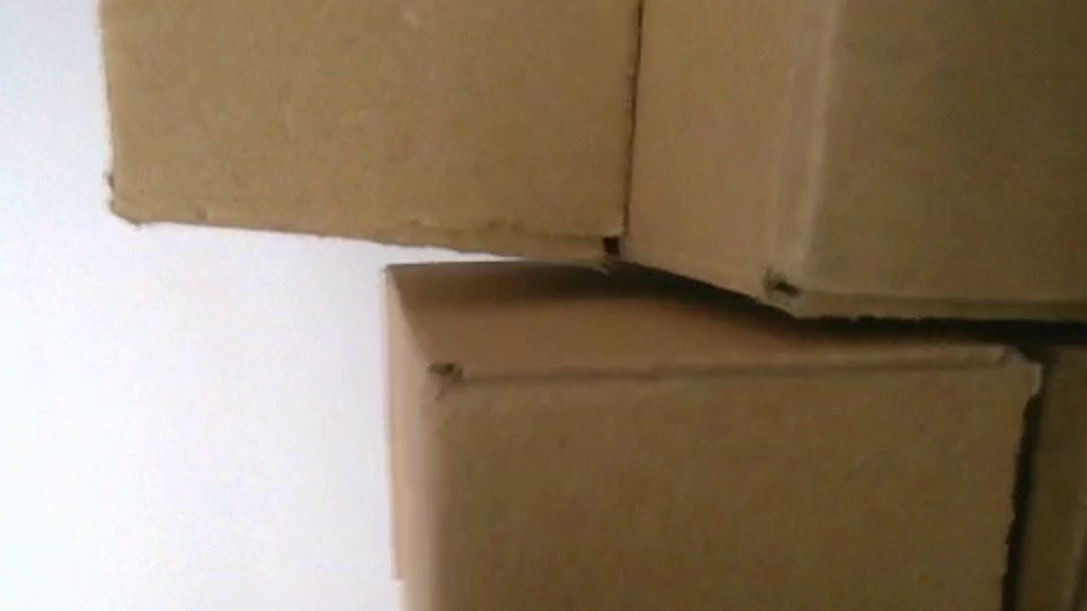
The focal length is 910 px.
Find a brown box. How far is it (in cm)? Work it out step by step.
Pixel: (375, 61)
Opposite edges: (107, 70), (632, 70)
Apparent span = 632 - 107 = 525 px
Actual span ~ 6.0 cm
Distance = focal length * actual span / apparent span = 910 * 6.0 / 525 = 10.4 cm
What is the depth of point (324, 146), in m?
0.103
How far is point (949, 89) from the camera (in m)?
0.068
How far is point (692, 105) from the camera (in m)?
0.091
